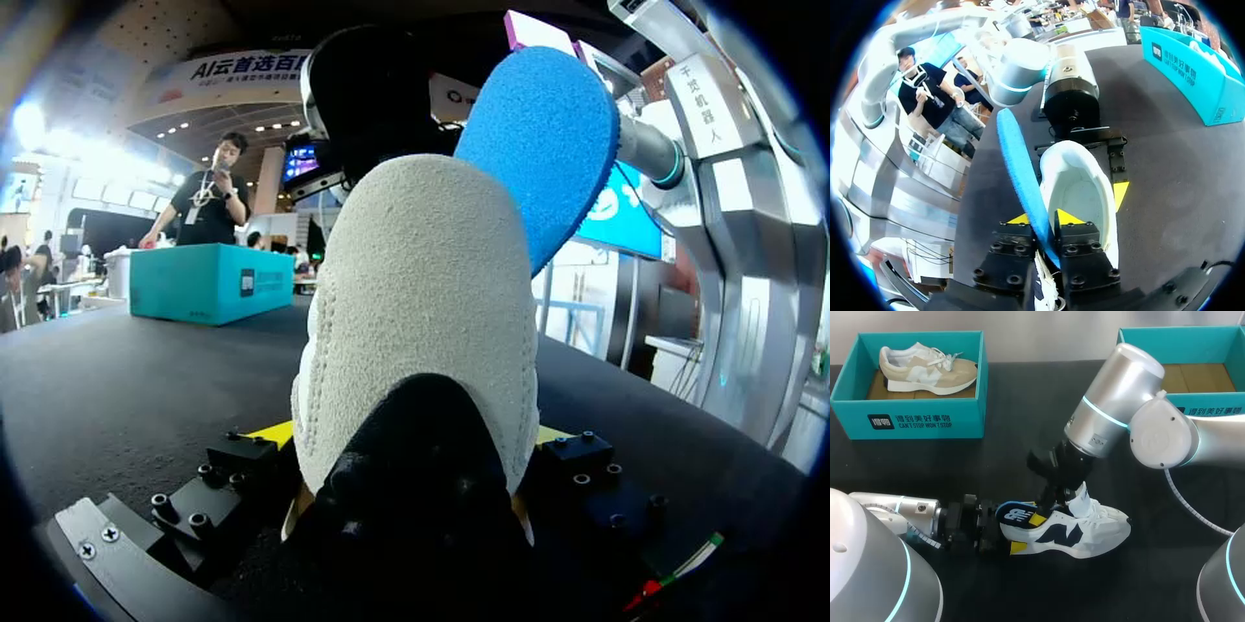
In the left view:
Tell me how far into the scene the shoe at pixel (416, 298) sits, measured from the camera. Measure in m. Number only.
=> 0.059
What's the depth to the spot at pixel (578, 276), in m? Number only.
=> 3.282
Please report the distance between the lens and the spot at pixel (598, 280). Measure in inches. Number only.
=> 113.7
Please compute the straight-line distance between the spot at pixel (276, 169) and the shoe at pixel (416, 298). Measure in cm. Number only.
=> 761.6
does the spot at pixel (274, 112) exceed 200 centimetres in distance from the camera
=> yes
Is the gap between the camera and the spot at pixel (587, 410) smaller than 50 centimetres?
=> yes
